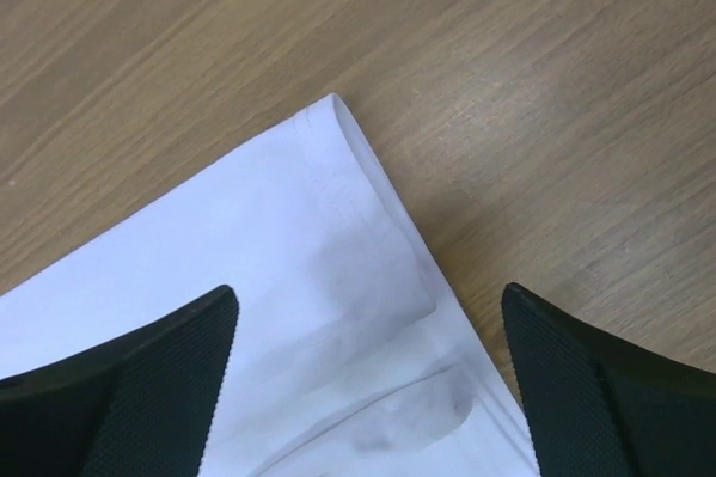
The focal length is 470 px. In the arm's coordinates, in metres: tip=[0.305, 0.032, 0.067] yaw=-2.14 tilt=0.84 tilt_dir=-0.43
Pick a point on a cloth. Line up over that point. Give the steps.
Cloth: at (365, 404)
Where the gripper would land: (391, 274)
Offset right in the picture: about -0.013 m
Offset up in the picture: about -0.059 m
Picture right, in the arm's axes = (cos(yaw), sin(yaw)) = (cos(-2.14), sin(-2.14)) = (-0.539, -0.842)
Picture up, in the arm's axes = (-sin(yaw), cos(yaw)) = (0.842, -0.539)
Move = offset right * picture right + offset up * picture up = -0.013 * (-0.539, -0.842) + (-0.059) * (0.842, -0.539) = (-0.043, 0.043) m
Target = tip + move = (0.305, 0.032) + (-0.043, 0.043) = (0.262, 0.075) m
Length of the move = sqrt((-0.043)^2 + 0.043^2) = 0.061 m
Lined up before moving (within 0.02 m)? 0.061 >= 0.02, so no
